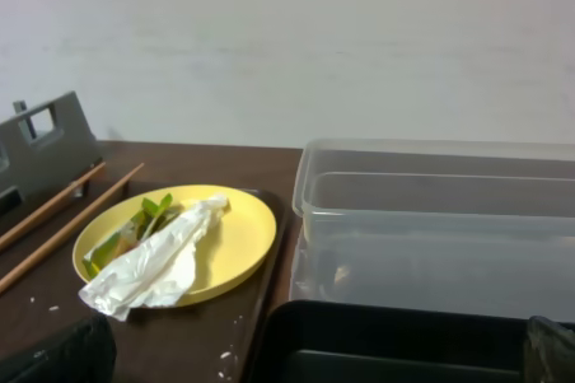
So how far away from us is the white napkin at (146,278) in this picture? about 32.1 centimetres
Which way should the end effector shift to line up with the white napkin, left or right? left
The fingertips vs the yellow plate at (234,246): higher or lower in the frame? lower
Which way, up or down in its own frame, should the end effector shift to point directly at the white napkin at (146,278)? down
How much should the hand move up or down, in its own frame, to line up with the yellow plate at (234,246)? 13.5 centimetres down
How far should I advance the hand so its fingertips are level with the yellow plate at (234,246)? about 27.3 centimetres
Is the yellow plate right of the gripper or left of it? left
